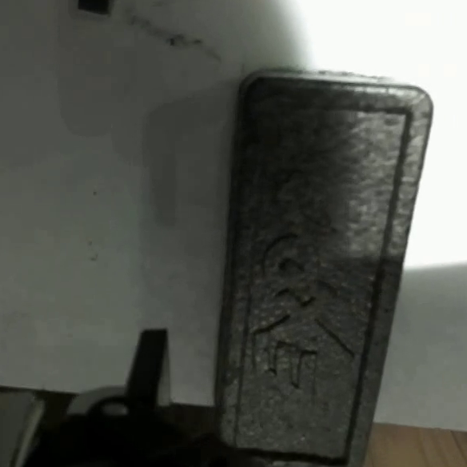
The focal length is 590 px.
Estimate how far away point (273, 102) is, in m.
0.17
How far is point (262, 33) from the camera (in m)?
0.18
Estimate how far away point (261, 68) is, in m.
0.18
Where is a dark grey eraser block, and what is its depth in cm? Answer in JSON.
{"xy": [314, 241], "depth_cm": 18.1}
